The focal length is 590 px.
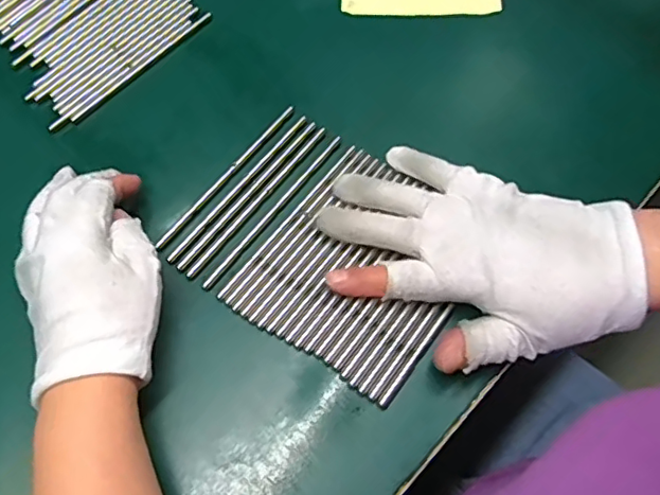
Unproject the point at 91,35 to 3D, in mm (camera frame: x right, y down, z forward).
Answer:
(-185, -164, 430)

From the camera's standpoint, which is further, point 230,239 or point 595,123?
point 595,123

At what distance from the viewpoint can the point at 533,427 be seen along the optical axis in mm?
520

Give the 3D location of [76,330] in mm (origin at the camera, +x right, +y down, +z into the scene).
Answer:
(-126, 41, 283)

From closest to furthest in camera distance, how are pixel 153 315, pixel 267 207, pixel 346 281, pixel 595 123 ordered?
pixel 153 315 → pixel 346 281 → pixel 267 207 → pixel 595 123

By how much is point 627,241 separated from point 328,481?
0.194 metres

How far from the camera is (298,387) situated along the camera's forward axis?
1.083 ft

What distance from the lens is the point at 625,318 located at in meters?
0.315

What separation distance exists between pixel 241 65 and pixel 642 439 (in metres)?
0.332

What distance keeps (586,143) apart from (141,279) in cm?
42.8

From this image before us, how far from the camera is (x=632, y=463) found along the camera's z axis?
0.898ft

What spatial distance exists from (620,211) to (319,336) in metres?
0.173

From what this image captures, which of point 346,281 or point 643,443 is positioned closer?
point 643,443

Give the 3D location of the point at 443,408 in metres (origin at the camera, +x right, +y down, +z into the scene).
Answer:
(0.058, 0.085, 0.328)

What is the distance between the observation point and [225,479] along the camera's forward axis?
0.310 metres

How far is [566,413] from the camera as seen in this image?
1.722 ft

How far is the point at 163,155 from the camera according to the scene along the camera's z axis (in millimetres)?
394

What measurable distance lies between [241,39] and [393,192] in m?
0.181

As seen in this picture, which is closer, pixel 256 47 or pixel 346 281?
pixel 346 281

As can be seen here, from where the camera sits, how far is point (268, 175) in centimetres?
38.5

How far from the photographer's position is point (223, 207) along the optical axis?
374 millimetres

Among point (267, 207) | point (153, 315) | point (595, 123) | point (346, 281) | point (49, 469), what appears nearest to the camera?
point (49, 469)

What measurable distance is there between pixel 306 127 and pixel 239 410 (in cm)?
19.1
